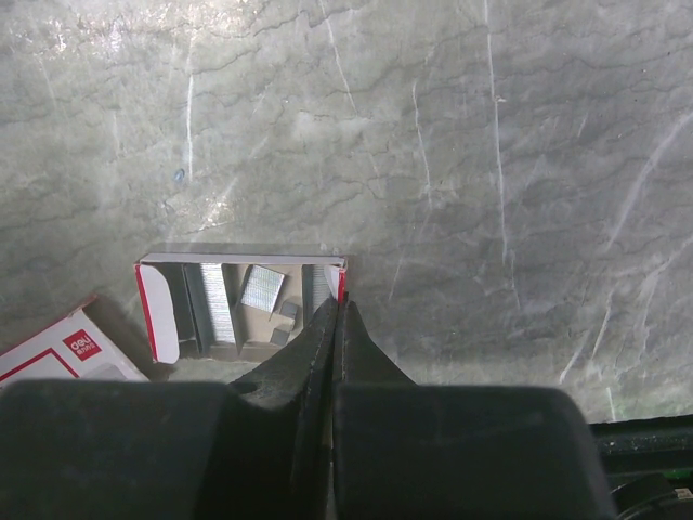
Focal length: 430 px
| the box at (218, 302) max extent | 6.2 cm |
